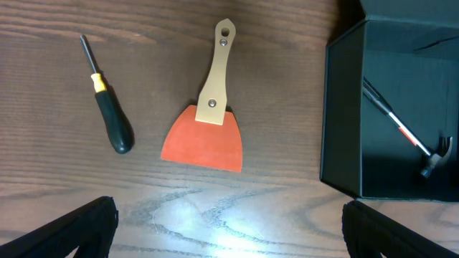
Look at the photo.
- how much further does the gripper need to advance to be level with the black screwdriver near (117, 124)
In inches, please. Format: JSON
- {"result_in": 6.7}
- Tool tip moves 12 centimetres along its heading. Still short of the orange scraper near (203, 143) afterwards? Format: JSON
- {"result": true}
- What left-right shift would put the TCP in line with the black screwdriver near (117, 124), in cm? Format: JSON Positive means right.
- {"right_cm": -13.1}
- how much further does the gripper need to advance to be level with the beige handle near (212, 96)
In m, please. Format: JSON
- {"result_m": 0.196}
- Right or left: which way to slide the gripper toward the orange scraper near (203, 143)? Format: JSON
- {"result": "left"}
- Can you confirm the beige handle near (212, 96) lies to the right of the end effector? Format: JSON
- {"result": false}
